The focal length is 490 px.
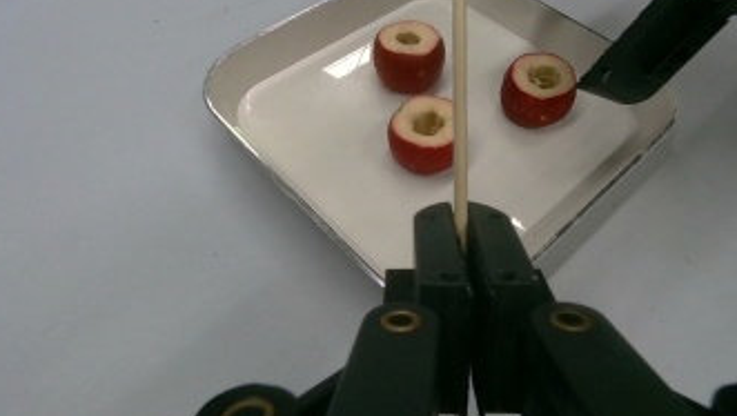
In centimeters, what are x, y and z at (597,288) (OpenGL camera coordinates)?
(7.9, -2.8, -15.9)

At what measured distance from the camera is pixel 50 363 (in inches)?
6.13

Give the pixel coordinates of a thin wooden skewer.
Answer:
[459,83]

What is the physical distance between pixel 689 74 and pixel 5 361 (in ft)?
0.96

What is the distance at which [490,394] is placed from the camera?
7.5cm

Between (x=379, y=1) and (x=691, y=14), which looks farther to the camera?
(x=379, y=1)

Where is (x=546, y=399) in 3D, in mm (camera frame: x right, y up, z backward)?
(25, -27, -65)

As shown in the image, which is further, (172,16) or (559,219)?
(172,16)

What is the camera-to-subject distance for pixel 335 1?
22.7 cm

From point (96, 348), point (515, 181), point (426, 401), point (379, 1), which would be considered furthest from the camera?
point (379, 1)

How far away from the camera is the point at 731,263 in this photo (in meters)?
0.16

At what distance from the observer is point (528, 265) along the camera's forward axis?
7.7cm

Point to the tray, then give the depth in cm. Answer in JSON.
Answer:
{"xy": [228, 74], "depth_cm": 20.7}

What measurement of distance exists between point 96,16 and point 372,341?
26.3 cm

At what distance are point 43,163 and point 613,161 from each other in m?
0.23

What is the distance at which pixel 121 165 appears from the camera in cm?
20.0

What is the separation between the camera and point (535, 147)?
0.633 feet

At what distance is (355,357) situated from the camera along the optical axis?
0.06m

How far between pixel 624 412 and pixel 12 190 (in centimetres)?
22.1
